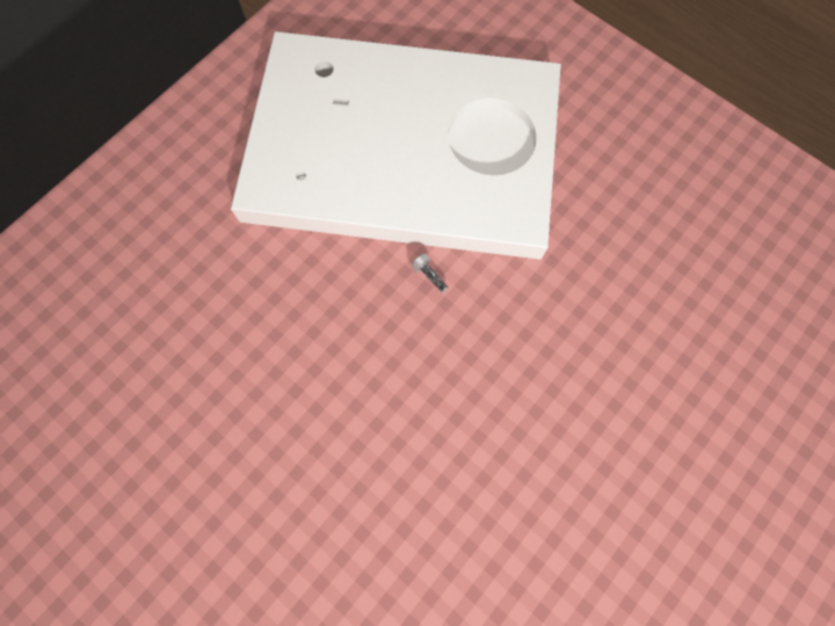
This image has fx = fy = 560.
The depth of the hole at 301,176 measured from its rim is 0.005 metres.
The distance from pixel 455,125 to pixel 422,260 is 0.089 metres.
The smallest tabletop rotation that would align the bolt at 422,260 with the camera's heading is 42 deg.
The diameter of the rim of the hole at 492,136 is 0.051 metres.
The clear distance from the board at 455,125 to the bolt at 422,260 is 0.008 metres.
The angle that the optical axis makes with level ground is 74 deg.
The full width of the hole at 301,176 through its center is 0.006 metres.
